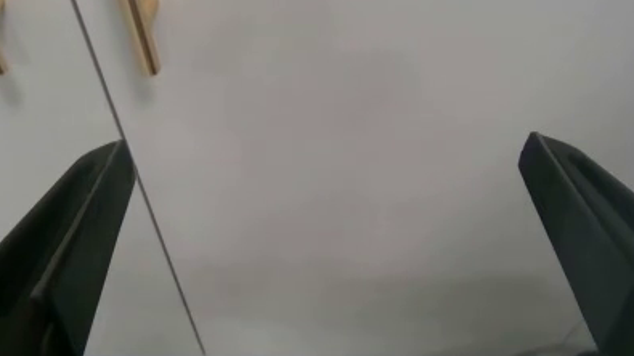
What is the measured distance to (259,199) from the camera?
0.386 meters

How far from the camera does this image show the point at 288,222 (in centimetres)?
40.9

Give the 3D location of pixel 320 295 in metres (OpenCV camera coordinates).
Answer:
(0.003, 0.115, 0.510)

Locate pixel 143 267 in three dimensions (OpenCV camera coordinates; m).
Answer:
(-0.157, 0.081, 0.464)

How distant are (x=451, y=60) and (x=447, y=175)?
4.04 inches

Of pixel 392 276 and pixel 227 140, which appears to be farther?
pixel 392 276

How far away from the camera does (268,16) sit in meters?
0.263

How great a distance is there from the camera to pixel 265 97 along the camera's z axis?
30.6 centimetres

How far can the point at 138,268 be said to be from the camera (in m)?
0.467

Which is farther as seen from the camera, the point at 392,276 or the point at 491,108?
the point at 392,276

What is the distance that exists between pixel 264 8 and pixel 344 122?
0.093 m

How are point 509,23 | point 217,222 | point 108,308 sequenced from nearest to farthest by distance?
1. point 509,23
2. point 217,222
3. point 108,308

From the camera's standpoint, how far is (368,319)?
55.5 centimetres

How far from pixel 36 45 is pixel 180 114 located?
8.7 centimetres

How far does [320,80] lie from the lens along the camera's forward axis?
298 millimetres

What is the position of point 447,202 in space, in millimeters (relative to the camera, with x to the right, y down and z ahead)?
(97, 18, 394)

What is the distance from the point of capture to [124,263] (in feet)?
1.507

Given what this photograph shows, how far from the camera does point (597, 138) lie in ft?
1.123

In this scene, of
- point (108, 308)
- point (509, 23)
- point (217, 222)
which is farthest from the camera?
point (108, 308)

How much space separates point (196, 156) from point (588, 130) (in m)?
0.253

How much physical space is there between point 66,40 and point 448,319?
45.6 cm

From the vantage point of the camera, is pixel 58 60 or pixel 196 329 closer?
pixel 58 60

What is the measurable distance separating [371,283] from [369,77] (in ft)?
0.814
